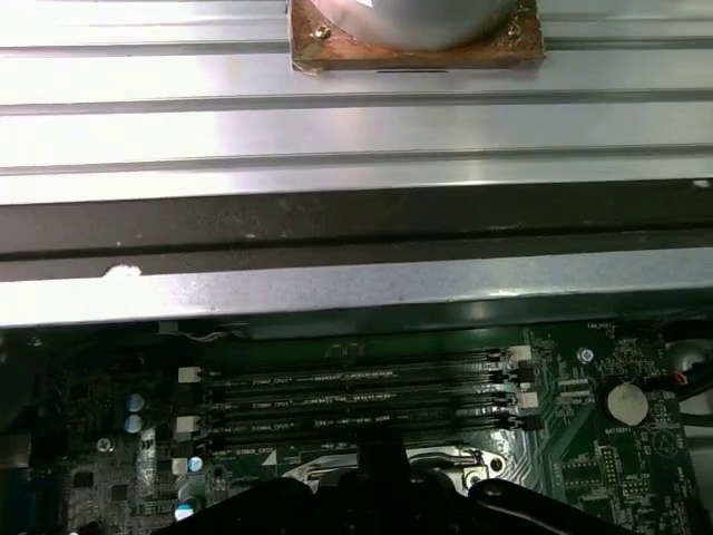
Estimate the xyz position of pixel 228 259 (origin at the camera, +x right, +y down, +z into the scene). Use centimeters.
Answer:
(-1.9, -0.2, 6.6)

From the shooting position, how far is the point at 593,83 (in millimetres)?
277

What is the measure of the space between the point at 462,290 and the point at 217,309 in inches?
1.45

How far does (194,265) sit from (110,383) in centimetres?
17.1

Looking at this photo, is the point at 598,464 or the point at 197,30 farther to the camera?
the point at 197,30

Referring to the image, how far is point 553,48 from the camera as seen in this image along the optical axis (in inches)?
11.09

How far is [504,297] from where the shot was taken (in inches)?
2.70

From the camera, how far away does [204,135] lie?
0.838ft

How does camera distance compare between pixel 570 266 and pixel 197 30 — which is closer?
pixel 570 266

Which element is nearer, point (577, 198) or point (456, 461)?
point (577, 198)

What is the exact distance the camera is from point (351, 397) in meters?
0.20

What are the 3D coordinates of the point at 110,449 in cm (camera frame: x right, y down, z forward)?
(-10.8, 7.9, 19.5)

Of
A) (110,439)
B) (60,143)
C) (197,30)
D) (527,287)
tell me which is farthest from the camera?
(197,30)

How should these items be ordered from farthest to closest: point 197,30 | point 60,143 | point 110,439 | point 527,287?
1. point 197,30
2. point 60,143
3. point 110,439
4. point 527,287

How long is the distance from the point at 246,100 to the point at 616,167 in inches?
8.91

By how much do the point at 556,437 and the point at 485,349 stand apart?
0.05 meters

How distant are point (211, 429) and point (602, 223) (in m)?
0.18

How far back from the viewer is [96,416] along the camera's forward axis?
0.20m

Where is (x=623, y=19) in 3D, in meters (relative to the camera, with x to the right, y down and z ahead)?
(0.178, -0.167, 0.290)

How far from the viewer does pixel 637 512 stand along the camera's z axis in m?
0.20

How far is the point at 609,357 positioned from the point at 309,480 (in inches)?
6.21

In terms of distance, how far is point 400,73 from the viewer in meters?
0.27

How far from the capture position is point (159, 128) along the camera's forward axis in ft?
0.84
